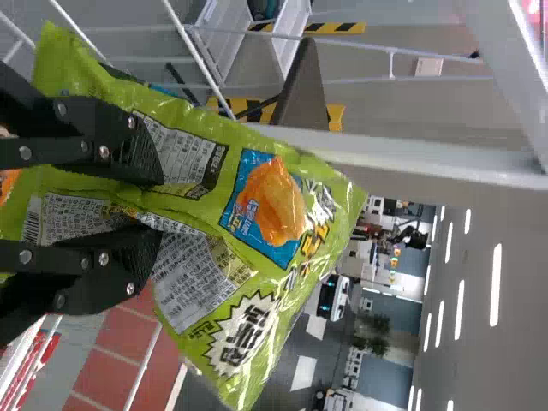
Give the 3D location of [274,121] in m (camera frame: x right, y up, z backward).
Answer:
(-0.011, 0.274, -1.122)

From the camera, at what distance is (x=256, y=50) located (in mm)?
1978

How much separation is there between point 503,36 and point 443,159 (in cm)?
9.0

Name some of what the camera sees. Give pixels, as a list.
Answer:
- creased bag [202, 184]

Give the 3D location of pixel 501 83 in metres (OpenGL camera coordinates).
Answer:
(0.094, 0.051, -0.141)

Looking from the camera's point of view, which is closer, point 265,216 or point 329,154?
point 265,216

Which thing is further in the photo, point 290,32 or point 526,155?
point 290,32

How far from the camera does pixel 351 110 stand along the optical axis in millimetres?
1760

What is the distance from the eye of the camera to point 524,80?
0.446ft

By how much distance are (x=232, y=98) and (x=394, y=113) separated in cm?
87.3

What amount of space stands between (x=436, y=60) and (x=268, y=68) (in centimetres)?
87.1

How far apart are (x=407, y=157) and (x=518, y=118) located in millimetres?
64

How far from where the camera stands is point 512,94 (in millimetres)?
144

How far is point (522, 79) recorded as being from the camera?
0.136 metres

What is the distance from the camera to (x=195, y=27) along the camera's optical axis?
5.077 ft

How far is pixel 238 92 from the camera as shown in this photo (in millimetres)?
1906

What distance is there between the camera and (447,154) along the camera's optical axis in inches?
7.99

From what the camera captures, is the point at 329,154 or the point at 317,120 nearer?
the point at 329,154
